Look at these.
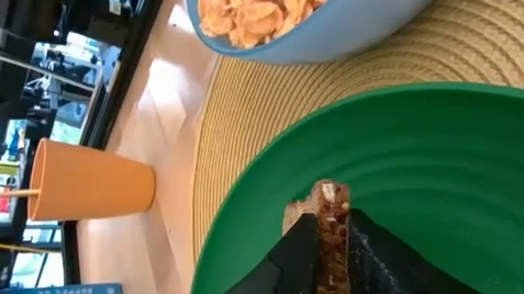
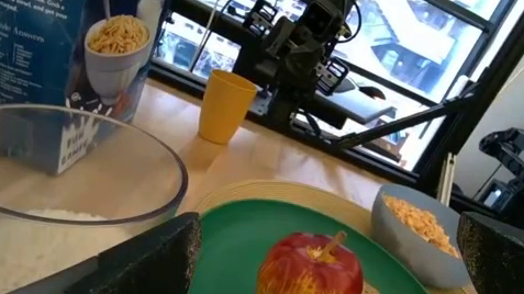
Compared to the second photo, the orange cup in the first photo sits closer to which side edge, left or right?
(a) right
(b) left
(b)
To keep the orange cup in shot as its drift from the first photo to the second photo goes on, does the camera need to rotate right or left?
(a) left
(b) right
(b)
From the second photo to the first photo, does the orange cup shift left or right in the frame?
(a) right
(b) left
(b)
